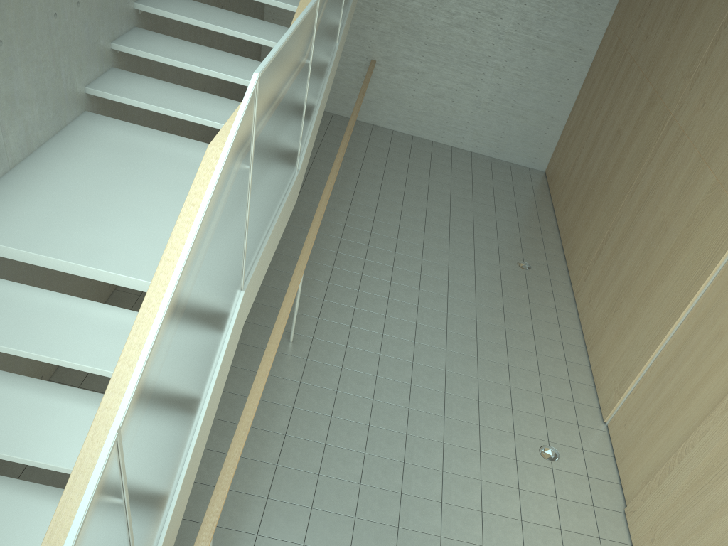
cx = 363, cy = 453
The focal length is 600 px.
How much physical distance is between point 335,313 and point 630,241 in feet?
9.99

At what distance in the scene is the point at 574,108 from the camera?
29.3 feet

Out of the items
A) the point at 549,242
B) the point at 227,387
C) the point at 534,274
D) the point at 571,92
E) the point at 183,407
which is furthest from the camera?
the point at 571,92

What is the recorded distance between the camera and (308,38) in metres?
3.38

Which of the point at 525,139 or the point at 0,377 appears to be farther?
the point at 525,139

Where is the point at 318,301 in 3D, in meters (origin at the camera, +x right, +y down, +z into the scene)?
(-0.45, -1.53, 6.06)

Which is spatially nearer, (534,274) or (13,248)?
(13,248)

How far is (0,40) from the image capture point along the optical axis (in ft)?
10.5

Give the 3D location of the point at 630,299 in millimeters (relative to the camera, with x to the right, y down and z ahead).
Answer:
(2539, -1466, 5744)

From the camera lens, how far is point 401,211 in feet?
25.4

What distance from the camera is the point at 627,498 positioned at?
16.6 feet

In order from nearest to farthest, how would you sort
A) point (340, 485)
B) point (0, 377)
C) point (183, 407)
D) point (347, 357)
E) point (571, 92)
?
point (183, 407) < point (0, 377) < point (340, 485) < point (347, 357) < point (571, 92)

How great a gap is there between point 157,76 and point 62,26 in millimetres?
1771

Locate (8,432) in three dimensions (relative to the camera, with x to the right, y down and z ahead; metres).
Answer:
(-1.58, -0.09, 2.69)

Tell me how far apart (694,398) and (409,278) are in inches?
132

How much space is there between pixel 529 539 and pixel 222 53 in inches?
176

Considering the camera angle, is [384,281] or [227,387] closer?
[227,387]

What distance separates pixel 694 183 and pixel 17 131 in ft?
16.6

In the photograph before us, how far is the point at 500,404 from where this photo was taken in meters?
5.59

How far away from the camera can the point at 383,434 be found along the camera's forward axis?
501 centimetres

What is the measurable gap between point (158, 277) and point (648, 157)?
227 inches

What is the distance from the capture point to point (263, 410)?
4.89 metres

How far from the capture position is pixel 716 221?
4.64m
